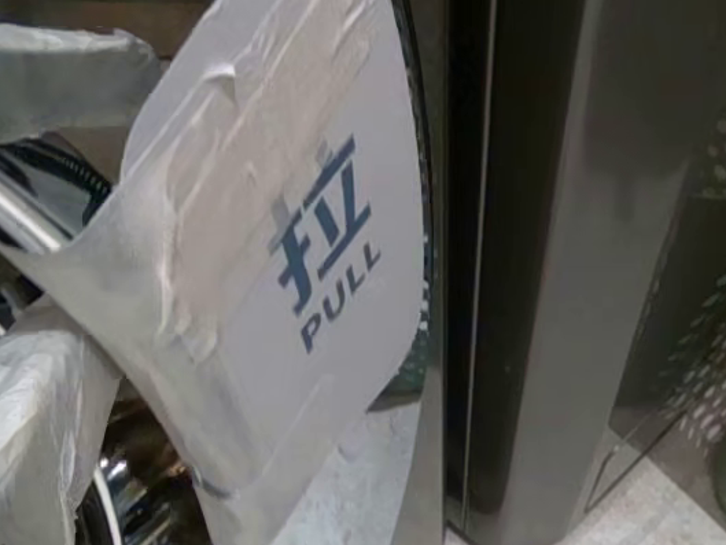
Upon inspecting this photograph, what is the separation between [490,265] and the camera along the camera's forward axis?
34.1 centimetres

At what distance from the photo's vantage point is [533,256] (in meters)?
0.331

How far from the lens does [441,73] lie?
0.864ft

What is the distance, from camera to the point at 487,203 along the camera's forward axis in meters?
0.316

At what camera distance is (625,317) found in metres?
0.440

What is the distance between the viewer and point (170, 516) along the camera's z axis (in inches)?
10.57
